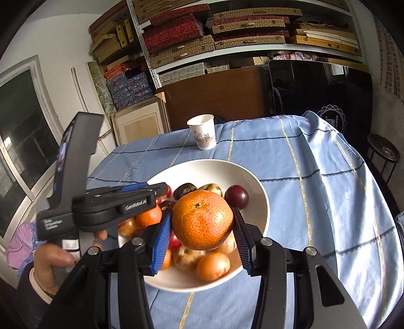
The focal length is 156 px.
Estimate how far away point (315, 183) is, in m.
0.232
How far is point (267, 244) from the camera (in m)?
0.072
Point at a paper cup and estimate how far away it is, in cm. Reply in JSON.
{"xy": [203, 131], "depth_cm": 39.2}
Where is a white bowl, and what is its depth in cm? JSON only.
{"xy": [255, 187], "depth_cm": 24.2}
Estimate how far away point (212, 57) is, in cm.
100.5
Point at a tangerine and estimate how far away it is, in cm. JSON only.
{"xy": [202, 219], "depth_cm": 10.2}
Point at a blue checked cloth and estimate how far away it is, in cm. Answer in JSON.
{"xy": [315, 182], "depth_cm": 23.1}
